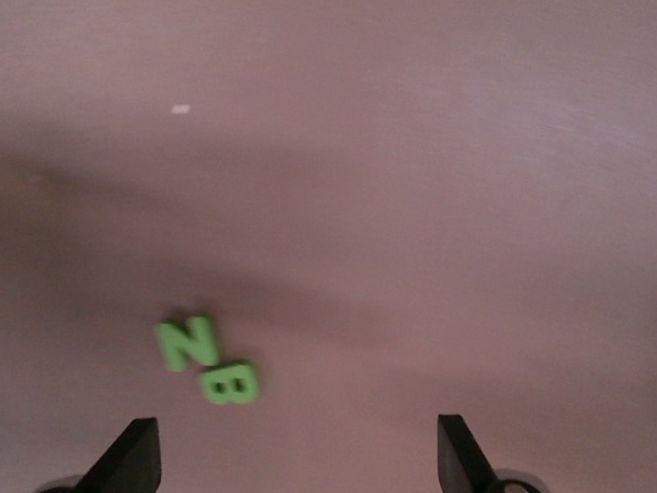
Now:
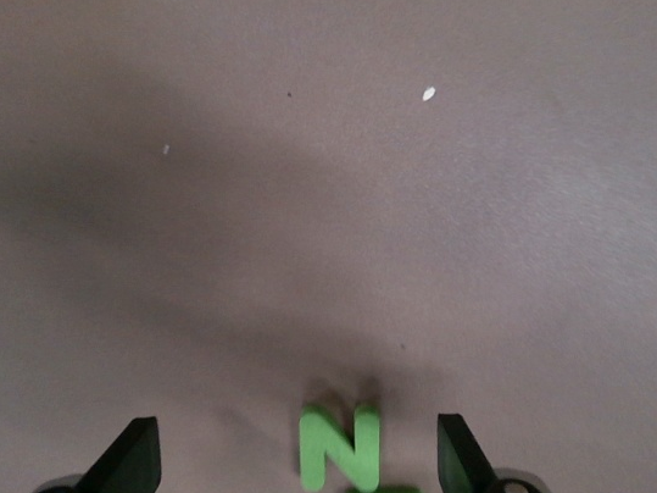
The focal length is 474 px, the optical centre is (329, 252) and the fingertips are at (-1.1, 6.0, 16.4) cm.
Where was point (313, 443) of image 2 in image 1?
[172, 344]
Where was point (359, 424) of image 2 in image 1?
[196, 324]
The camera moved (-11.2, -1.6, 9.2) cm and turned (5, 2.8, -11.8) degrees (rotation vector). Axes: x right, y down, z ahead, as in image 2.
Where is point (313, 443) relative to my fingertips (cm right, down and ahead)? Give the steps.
Same point in image 1: (172, 344)
Lens distortion: small
With the camera's turn undone = (172, 344) rotated by (-5, -2.8, 11.8) degrees = (122, 352)
Disparity in x = 122 - 313 = -191 px
Pixels from centre = 122 - 329 = -207 px
Depth = (focal length · move right - pixels from centre · move ahead) / disparity = (474 · (-11.2) - (-207) · 9.2) / (-191) = (-5308.8 - (-1904.4)) / (-191) = -3404.4 / (-191) = 17.8 cm
Right of the camera = (x - centre x) · depth / focal length = (313 - 329) · 17.8 / 474 = -0.6 cm
Down from the camera = (y - centre y) · depth / focal length = (443 - 252) · 17.8 / 474 = 7.2 cm
From the fingertips = (right, down, depth) - fingertips = (-0.6, 7.2, 17.8) - (-1.1, 6.0, 16.4) = (0.5, 1.2, 1.4) cm
Between the fingers? maybe
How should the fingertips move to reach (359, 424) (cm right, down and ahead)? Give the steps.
Same point in image 1: (196, 324)
Lens distortion: small
With the camera's turn undone = (196, 324) rotated by (-5, -2.8, 11.8) degrees = (152, 336)
Disparity in x = 152 - 359 = -207 px
Pixels from centre = 152 - 329 = -177 px
Depth = (focal length · move right - pixels from centre · move ahead) / disparity = (474 · (-11.2) - (-177) · 9.2) / (-207) = (-5308.8 - (-1628.4)) / (-207) = -3680.4 / (-207) = 17.8 cm
Right of the camera = (x - centre x) · depth / focal length = (359 - 329) · 17.8 / 474 = 1.1 cm
Down from the camera = (y - centre y) · depth / focal length = (424 - 252) · 17.8 / 474 = 6.5 cm
From the fingertips = (right, down, depth) - fingertips = (1.1, 6.5, 17.8) - (-1.1, 6.0, 16.4) = (2.2, 0.5, 1.4) cm
Between the fingers? maybe
